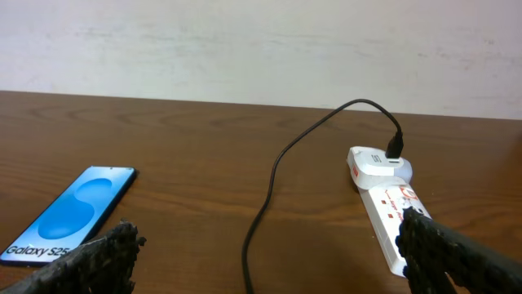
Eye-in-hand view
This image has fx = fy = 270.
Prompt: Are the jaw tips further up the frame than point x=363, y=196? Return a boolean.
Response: false

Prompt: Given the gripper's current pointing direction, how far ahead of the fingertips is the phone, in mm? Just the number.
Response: 157

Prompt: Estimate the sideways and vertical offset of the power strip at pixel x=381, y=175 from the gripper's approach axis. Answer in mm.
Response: right 147, down 94

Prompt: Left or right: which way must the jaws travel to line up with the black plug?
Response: right

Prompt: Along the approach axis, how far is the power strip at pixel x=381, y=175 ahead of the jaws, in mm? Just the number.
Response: 206

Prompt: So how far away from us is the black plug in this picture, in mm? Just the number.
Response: 325

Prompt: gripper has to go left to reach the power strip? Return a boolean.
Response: false

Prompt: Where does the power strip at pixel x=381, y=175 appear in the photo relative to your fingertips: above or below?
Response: above

